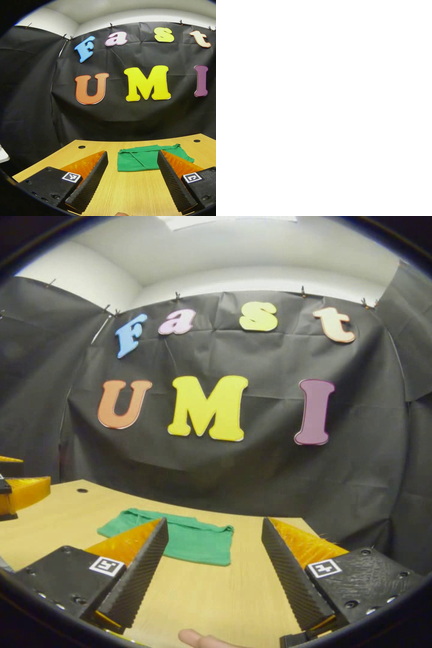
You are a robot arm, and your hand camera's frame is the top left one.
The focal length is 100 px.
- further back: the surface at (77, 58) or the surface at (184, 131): surface at (77, 58)
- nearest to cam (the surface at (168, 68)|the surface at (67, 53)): surface at (168, 68)
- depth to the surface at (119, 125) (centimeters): 74
